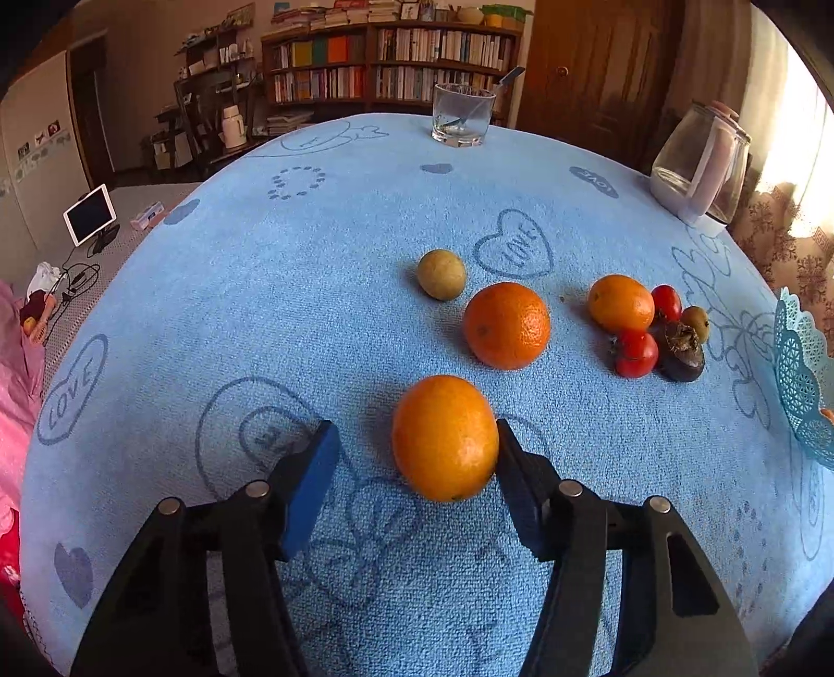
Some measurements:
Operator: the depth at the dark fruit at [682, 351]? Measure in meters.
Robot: 0.139 m
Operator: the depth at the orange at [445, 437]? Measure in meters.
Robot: 0.093 m
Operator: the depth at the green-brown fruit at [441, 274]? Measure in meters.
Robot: 0.159 m
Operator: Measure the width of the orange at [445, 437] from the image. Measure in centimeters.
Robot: 3.5 cm
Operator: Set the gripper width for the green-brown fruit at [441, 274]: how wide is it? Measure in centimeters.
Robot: 2.8 cm
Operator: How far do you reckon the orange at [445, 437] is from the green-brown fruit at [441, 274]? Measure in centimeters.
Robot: 9.1 cm
